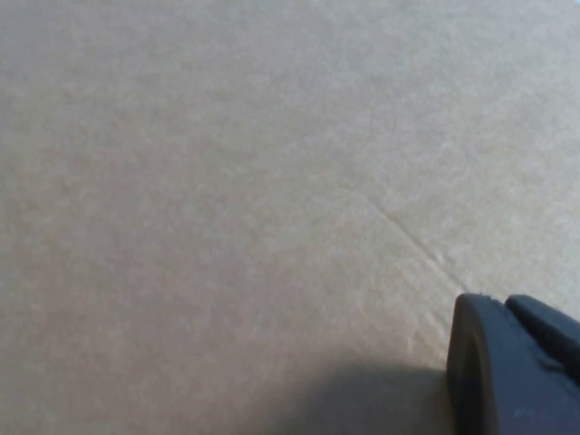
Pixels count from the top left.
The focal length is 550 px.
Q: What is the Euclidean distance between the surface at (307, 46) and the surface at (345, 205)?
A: Roughly 7.5 cm.
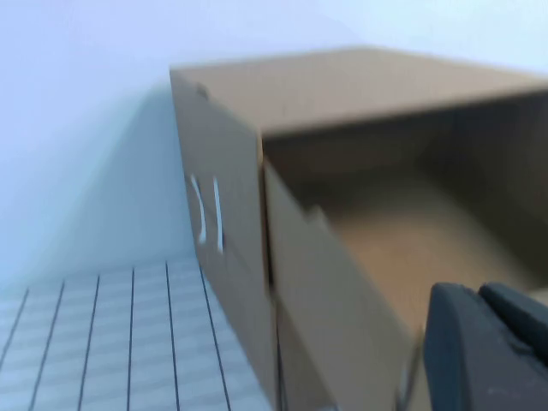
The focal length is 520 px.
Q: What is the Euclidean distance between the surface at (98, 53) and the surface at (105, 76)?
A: Roughly 2.7 cm.
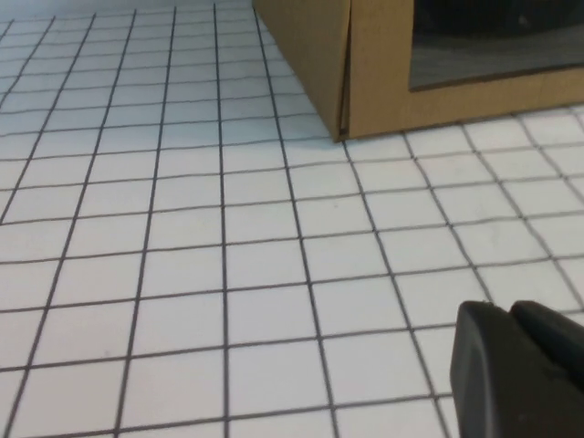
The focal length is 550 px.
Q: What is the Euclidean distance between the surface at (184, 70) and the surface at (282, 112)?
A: Roughly 12.3 cm.
